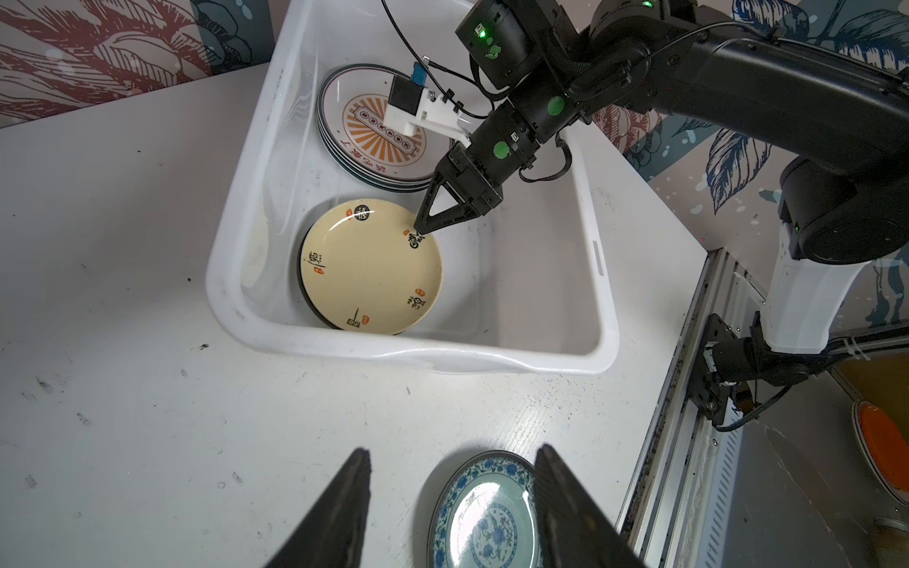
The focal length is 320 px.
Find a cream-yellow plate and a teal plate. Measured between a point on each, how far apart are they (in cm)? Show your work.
Cream-yellow plate: pixel (370, 267), depth ≈ 36.6 cm
Teal plate: pixel (484, 517), depth ≈ 32.6 cm
Difference in the image plane ≈ 27.1 cm
Depth difference = 36.6 - 32.6 = 4.0 cm
Distance = √(difference in the image plane² + depth difference²) = √(27.1² + 4.0²) = 27.4 cm
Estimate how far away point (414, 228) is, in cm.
36.8
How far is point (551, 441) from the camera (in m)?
0.390
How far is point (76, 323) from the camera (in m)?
0.259
